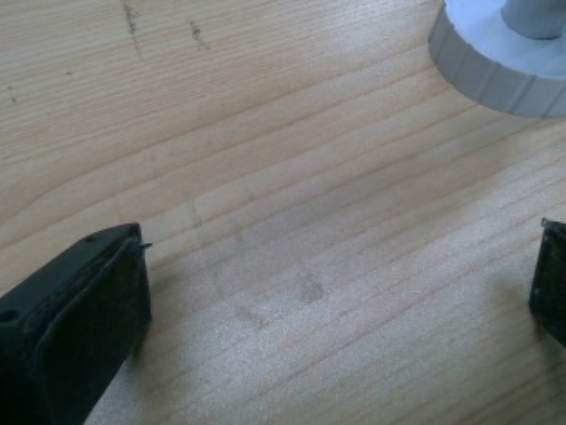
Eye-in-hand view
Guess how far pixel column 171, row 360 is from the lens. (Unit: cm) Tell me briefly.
8.9 cm or so.

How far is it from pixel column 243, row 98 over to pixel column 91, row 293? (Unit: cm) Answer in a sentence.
I'd say 7.8 cm.

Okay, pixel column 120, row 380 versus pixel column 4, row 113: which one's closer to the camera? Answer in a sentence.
That's pixel column 120, row 380.

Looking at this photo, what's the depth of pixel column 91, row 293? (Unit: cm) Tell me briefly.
Around 6.6 cm.

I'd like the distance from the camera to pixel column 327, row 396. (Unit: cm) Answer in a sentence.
It's about 8.4 cm away.

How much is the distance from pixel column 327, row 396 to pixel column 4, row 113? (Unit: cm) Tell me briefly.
Roughly 12.5 cm.

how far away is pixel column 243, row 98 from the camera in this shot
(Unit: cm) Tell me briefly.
12.4 cm.

